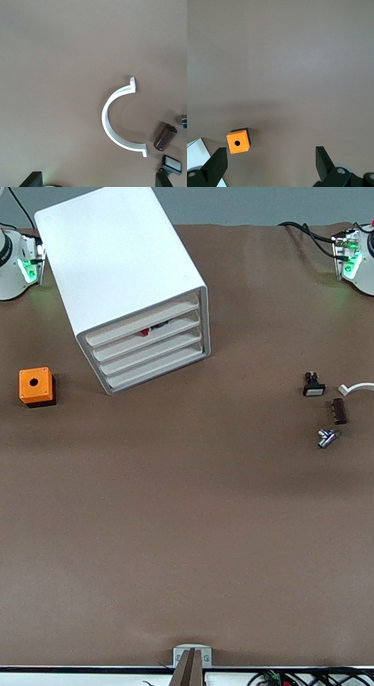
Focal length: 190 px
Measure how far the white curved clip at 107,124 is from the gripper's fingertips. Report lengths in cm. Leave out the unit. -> 30.2
